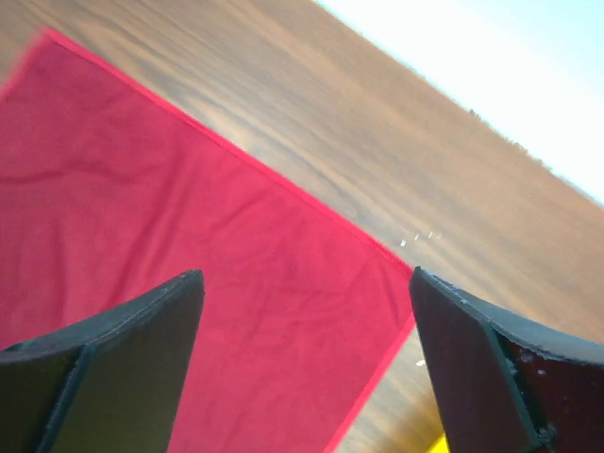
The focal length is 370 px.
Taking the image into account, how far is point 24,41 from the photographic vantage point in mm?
367

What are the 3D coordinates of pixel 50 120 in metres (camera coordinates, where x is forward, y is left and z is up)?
(0.361, 0.255, 0.110)

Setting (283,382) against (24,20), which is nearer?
(283,382)

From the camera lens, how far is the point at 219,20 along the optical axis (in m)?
0.362

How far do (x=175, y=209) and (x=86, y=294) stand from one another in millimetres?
117

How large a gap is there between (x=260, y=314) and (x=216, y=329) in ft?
0.144

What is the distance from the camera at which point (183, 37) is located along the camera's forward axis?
14.27 inches

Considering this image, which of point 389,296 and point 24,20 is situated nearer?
point 389,296

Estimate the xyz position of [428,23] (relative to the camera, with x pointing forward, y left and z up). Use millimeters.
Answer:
(354, -115, 201)

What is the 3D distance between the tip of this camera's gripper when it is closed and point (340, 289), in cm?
20.0

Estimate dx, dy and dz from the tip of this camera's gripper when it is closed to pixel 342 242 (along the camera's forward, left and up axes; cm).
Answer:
(19.7, -3.2, 0.9)

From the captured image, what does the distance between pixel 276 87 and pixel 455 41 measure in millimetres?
177

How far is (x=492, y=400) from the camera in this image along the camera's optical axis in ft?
0.268

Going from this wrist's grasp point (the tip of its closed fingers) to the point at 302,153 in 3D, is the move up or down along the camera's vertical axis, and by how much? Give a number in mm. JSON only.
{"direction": "up", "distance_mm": 93}

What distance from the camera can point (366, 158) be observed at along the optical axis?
1.151 ft

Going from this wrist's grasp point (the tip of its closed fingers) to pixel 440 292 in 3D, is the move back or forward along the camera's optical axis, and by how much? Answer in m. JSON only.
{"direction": "back", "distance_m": 0.034}

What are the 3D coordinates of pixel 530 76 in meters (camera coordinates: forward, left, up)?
(0.348, -0.210, 0.148)

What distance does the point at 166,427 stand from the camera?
0.357 ft

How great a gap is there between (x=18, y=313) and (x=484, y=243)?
446 mm

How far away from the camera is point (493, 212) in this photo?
0.345m

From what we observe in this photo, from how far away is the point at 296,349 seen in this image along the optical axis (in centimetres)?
34.2

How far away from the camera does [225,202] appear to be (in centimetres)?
35.2

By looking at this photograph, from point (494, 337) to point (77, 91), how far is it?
0.422 metres
